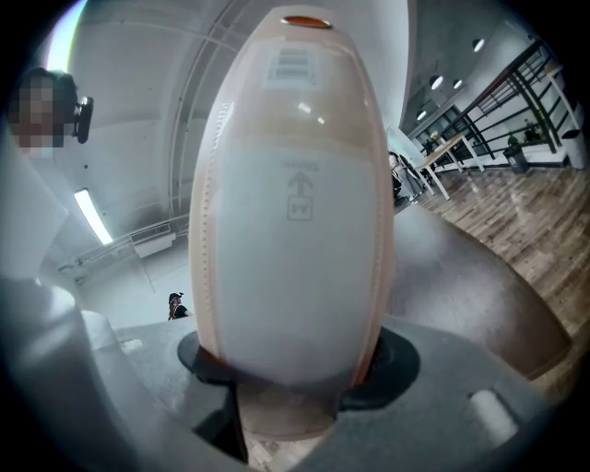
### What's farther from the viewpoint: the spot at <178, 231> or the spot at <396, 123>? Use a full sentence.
When the spot at <178, 231> and the spot at <396, 123> are compared by camera distance, the farther is the spot at <396, 123>.

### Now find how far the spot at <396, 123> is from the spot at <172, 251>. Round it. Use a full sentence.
The straight-line distance between the spot at <172, 251> and the spot at <396, 123> is 26ft.

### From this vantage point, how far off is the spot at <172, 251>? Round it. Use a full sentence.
The spot at <172, 251> appears at a camera distance of 10ft.

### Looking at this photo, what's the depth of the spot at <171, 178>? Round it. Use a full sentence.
The spot at <171, 178> is at a depth of 6ft.

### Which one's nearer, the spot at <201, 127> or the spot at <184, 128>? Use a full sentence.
Of the spot at <201, 127> and the spot at <184, 128>, the camera is closer to the spot at <184, 128>.

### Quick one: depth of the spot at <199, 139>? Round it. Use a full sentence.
The spot at <199, 139> sits 7ft from the camera.

